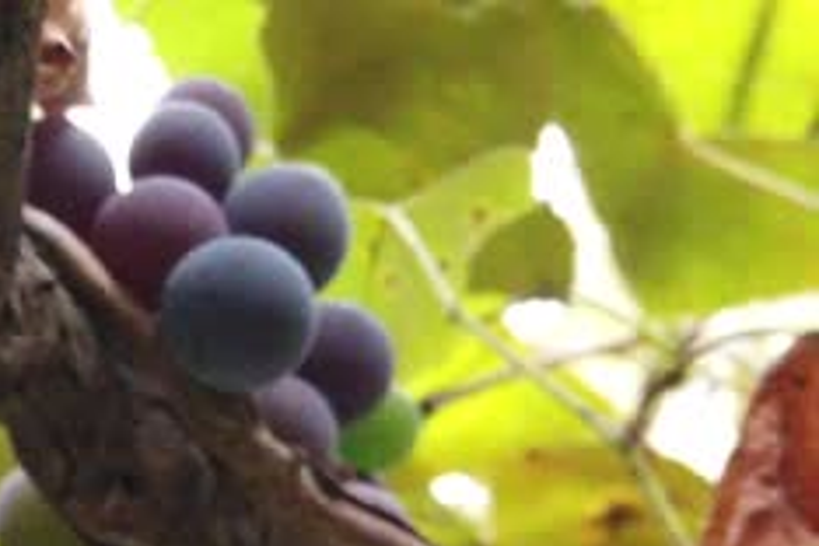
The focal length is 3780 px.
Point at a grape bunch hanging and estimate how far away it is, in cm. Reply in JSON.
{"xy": [271, 358], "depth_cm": 40.6}
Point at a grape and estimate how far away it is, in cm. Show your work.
Position in the image: (236, 313)
Edges: (211, 386), (264, 243)
Size in the image = sqrt((264 - 211)^2 + (386 - 243)^2) = 153 px
Actual size: about 1.6 cm
Distance from the camera = focal length * actual size / size in the image = 3780 * 1.6 / 153 = 39.5 cm
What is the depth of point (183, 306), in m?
0.408
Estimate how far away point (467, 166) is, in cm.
48.4
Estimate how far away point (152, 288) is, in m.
0.421
